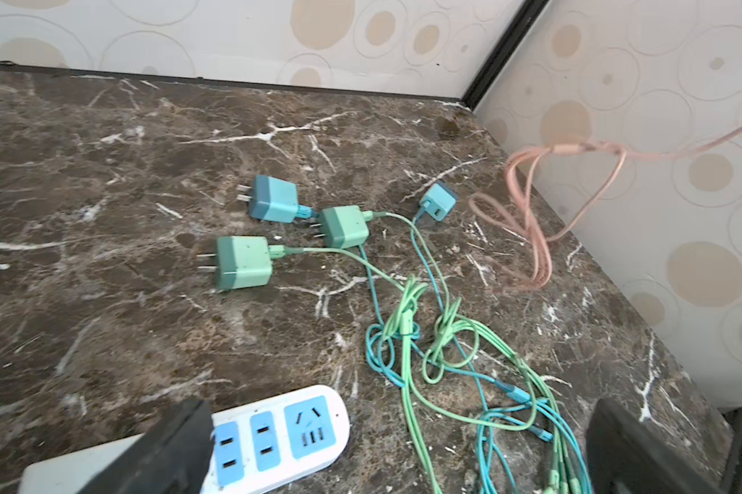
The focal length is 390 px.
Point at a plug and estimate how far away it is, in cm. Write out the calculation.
Pixel: (274, 198)
Endpoints: (273, 220), (279, 179)
Apparent size = sqrt((279 - 273)^2 + (220 - 179)^2) = 41 px
Physical size: about 4.4 cm
Distance from the camera = focal length * physical size / apparent size = 390 * 4.4 / 41 = 41.9 cm
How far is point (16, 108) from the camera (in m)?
0.365
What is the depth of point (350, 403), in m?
0.338
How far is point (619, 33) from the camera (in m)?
0.689
